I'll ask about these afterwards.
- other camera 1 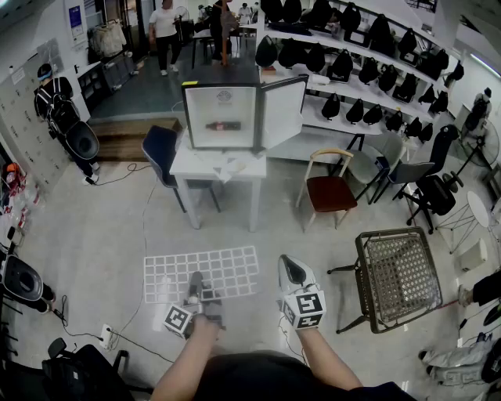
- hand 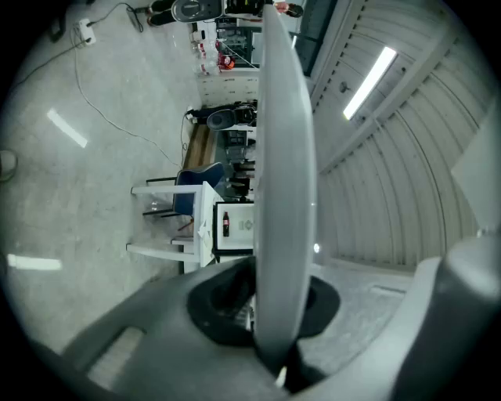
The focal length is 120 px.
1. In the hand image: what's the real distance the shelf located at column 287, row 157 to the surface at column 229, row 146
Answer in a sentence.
In the real scene, the shelf located at column 287, row 157 and the surface at column 229, row 146 are separated by 4.75m, point to point.
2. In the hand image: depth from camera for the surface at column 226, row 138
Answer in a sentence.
The z-distance from the camera to the surface at column 226, row 138 is 4.17m.
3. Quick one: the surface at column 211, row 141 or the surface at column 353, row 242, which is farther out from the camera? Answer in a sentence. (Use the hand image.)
Comparing the surface at column 211, row 141 and the surface at column 353, row 242, the more distant object is the surface at column 211, row 141.
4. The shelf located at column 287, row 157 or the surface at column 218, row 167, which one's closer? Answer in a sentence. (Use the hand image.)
Of the two, the surface at column 218, row 167 and the shelf located at column 287, row 157, the one nearest the camera is the shelf located at column 287, row 157.
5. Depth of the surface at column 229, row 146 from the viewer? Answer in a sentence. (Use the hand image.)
The surface at column 229, row 146 is at a depth of 4.25m.
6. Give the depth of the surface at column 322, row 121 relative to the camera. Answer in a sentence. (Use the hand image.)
Relative to the camera, the surface at column 322, row 121 sits at a depth of 2.64m.
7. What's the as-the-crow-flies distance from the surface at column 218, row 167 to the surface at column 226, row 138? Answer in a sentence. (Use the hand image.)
Measured point to point, the surface at column 218, row 167 and the surface at column 226, row 138 are 3.58m apart.
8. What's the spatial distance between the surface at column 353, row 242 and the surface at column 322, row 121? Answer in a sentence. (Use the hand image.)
Measured point to point, the surface at column 353, row 242 and the surface at column 322, row 121 are 3.11m apart.
